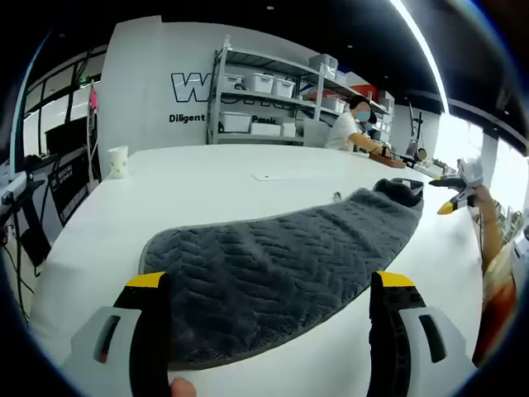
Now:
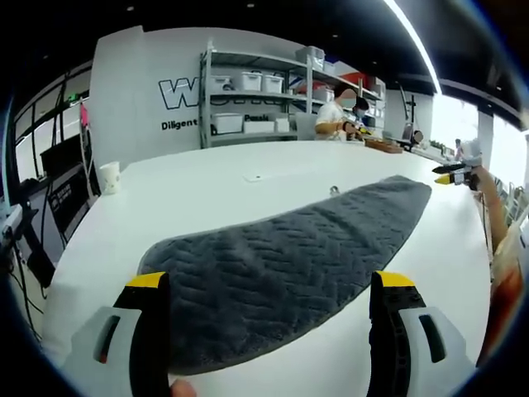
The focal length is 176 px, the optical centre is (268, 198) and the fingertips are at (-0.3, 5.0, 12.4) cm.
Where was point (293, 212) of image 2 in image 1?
[298, 213]
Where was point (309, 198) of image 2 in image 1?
[313, 202]
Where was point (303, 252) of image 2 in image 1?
[309, 251]
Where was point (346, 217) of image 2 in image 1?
[349, 221]
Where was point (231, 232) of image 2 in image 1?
[238, 227]
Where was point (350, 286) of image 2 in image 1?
[354, 285]
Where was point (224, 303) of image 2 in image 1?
[233, 295]
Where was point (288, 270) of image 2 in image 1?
[295, 266]
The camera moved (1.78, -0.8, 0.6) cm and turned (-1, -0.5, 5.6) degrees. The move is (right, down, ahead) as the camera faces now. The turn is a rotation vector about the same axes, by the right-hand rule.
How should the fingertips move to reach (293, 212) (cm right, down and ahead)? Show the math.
Same point in image 1: (298, 213)
Lens distortion: small
With the camera's turn undone = (298, 213) rotated by (1, 0.5, -5.6) degrees = (301, 207)
Shift in x = 301 - 293 = 8 px, too small to triangulate
Depth ~ 28.5 cm
Right of the camera = (x - centre x) * depth / focal length = (293 - 268) * 28.5 / 176 = 4.0 cm
Down from the camera = (y - centre y) * depth / focal length = (212 - 198) * 28.5 / 176 = 2.3 cm
Offset = (right, down, depth) - fingertips = (4.0, 2.3, 28.5) - (-0.3, 5.0, 12.4) = (4.3, -2.7, 16.1) cm
Between the fingers? no
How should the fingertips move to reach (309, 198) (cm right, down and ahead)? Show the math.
Same point in image 1: (313, 202)
Lens distortion: small
With the camera's turn undone = (313, 202) rotated by (1, 0.5, -5.6) degrees = (315, 194)
Shift in x = 315 - 309 = 6 px, too small to triangulate
Depth ~ 35.2 cm
Right of the camera ~ 8.5 cm
Down from the camera ~ 0.1 cm
Offset = (right, down, depth) - fingertips = (8.5, 0.1, 35.2) - (-0.3, 5.0, 12.4) = (8.8, -4.9, 22.8) cm
Between the fingers? no
